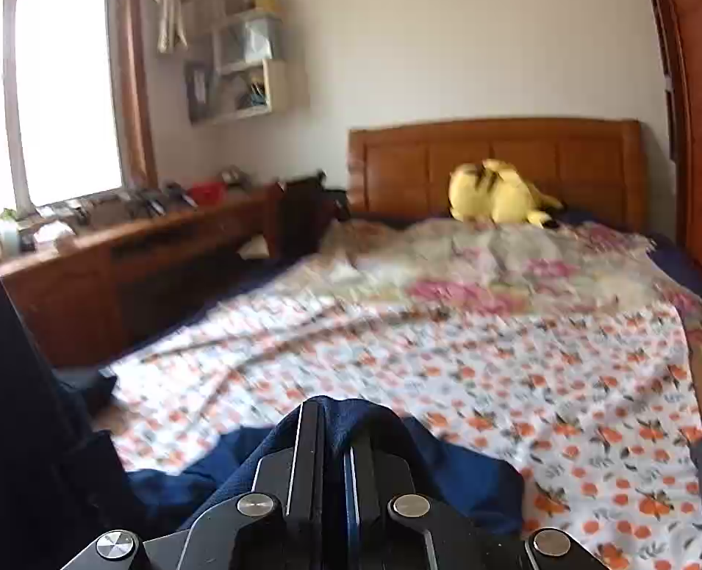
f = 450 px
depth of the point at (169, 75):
2.21 m
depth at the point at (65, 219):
1.74 m
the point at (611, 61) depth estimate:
1.71 m
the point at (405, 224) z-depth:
2.17 m
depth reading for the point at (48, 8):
1.52 m
